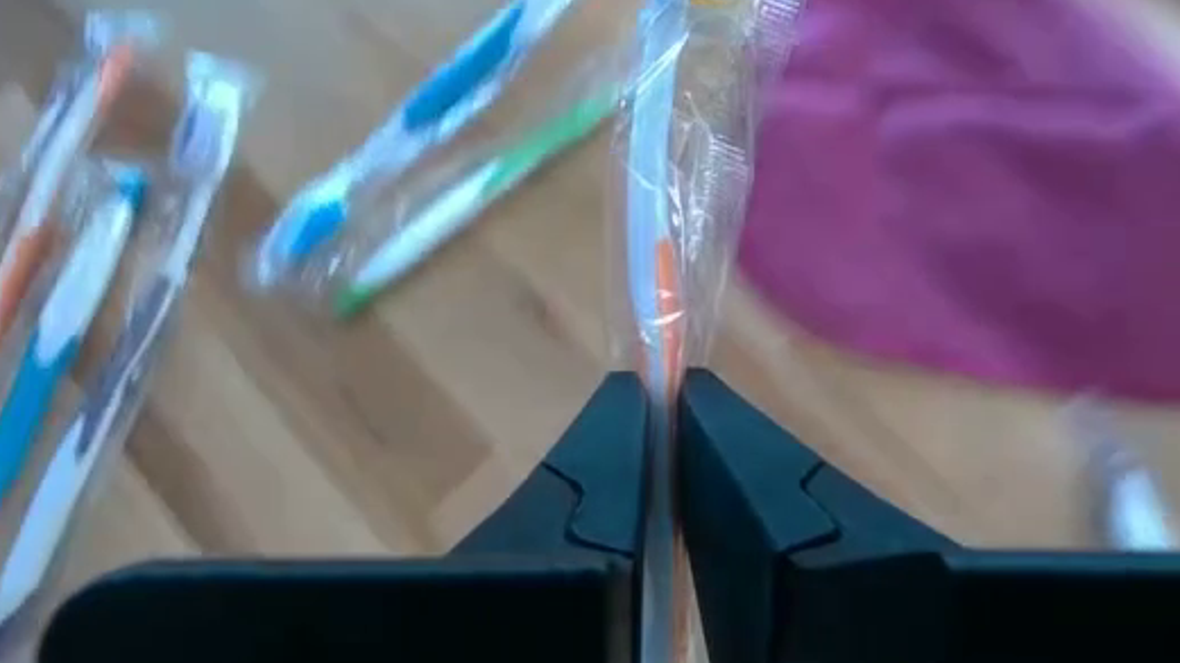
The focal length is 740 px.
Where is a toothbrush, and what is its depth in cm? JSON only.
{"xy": [469, 80], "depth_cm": 27.1}
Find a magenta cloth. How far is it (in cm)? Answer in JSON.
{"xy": [1022, 227], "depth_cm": 24.3}
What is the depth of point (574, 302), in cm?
24.7
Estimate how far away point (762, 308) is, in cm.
24.6
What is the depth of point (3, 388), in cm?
23.6
